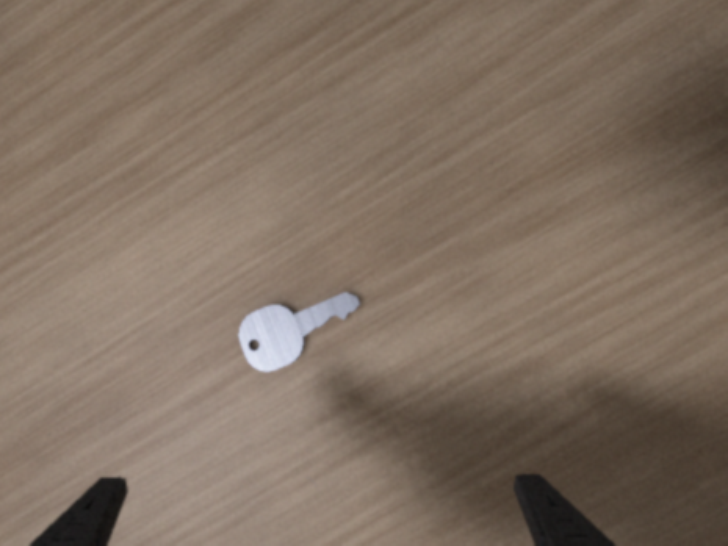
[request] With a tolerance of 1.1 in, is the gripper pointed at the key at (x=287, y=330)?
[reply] Yes
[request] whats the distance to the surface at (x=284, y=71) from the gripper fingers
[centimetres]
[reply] Estimated at 14.7 cm.
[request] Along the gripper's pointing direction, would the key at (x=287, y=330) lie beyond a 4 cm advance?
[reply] Yes
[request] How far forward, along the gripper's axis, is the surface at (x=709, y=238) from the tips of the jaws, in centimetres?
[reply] 7.6 cm.
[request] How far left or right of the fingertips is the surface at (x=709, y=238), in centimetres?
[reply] Close to 12.4 cm right.
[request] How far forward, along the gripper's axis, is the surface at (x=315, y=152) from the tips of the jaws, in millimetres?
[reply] That'd be 112 mm.
